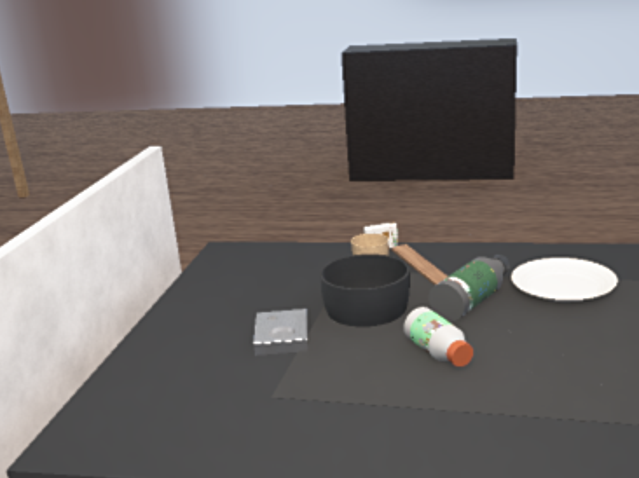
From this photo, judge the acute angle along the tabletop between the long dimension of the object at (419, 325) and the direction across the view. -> 65 deg
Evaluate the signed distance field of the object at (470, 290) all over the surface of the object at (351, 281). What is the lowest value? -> 3.1 cm
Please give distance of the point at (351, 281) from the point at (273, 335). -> 17.9 cm
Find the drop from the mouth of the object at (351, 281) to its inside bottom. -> 5.6 cm
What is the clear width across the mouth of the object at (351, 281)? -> 11.9 cm
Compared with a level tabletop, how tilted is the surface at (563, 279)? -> 2 deg
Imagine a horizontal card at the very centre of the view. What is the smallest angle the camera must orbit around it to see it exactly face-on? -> 69 deg
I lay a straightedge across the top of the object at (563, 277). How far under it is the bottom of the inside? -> 1.5 cm
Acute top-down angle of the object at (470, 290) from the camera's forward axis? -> 42 deg
